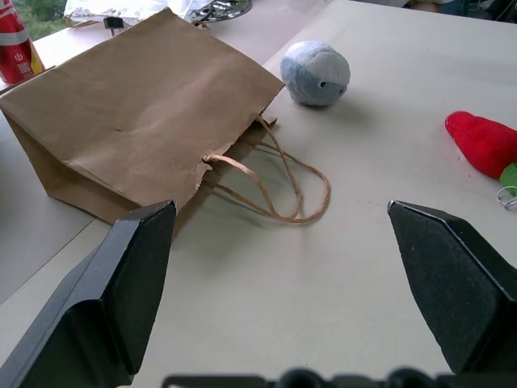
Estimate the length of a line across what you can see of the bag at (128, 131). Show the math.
True span ≈ 23.2 cm
Opposite edges: (39, 178), (258, 64)
Apparent span = √((258 - 39)² + (178 - 64)²) = 247 px
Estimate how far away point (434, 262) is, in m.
0.08
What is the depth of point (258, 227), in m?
0.27
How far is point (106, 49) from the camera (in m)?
0.28
